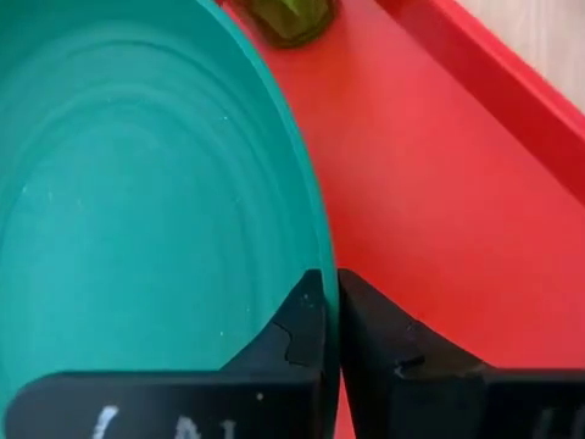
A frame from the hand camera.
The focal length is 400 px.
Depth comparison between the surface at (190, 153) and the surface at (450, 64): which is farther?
surface at (450, 64)
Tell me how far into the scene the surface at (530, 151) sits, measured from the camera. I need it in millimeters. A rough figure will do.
206
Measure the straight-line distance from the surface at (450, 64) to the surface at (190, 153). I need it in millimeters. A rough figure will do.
160
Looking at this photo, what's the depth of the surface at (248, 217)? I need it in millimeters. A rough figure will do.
135
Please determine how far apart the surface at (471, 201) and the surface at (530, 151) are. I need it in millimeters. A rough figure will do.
39
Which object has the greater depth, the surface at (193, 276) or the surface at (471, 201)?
surface at (471, 201)
